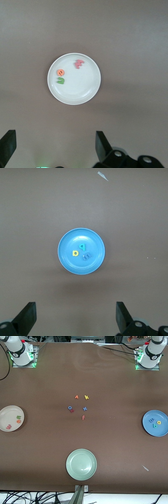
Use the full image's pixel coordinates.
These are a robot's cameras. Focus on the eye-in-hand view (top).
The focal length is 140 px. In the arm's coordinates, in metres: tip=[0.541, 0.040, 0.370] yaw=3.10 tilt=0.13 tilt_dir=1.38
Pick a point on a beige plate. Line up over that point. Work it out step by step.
Beige plate: pixel (80, 89)
Spot straight below the gripper: (64, 77)
Gap right in the picture ~ 0.065 m
Gap up in the picture ~ -0.050 m
Picture right, in the arm's axes = (cos(yaw), sin(yaw)) = (cos(3.10), sin(3.10)) = (-0.999, 0.042)
Picture up, in the arm's axes = (-sin(yaw), cos(yaw)) = (-0.042, -0.999)
Move = gap right * picture right + gap up * picture up = 0.065 * (-0.999, 0.042) + (-0.050) * (-0.042, -0.999) = (-0.063, 0.053) m
Goal = tip + move = (0.541, 0.040) + (-0.063, 0.053) = (0.478, 0.093) m
Length of the move = sqrt((-0.063)**2 + 0.053**2) = 0.082 m
Lined up already (within 0.02 m)? 0.082 >= 0.02, so no
